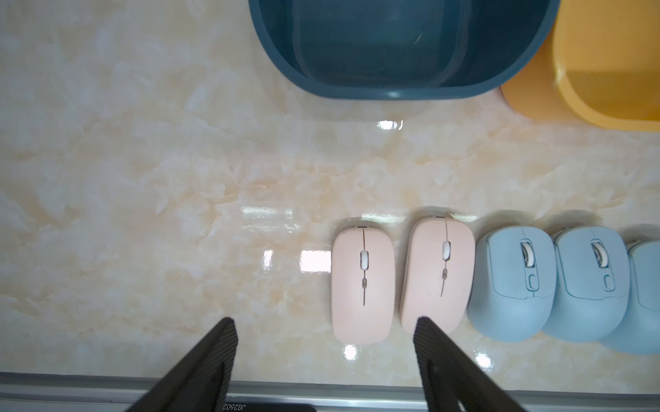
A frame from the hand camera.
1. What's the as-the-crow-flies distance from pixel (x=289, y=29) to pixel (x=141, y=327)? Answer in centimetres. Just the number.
30
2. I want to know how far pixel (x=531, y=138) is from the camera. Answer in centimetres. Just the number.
20
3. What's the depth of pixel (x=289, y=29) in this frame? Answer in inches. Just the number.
7
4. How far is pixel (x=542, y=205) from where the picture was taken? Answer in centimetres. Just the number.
21
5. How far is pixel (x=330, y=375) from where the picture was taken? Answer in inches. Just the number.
10
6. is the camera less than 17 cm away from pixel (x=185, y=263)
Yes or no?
no
